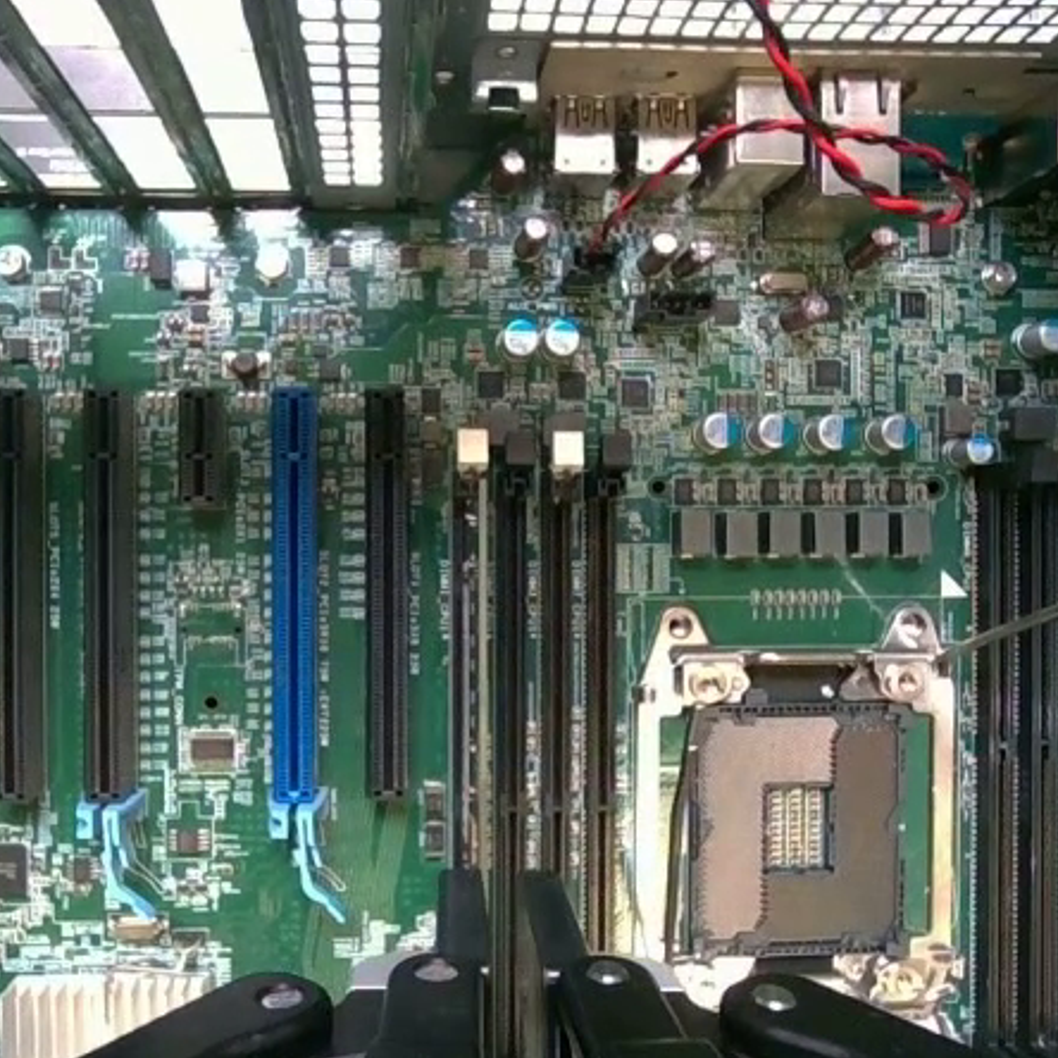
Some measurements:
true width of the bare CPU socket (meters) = 0.049
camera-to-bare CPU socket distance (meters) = 0.218
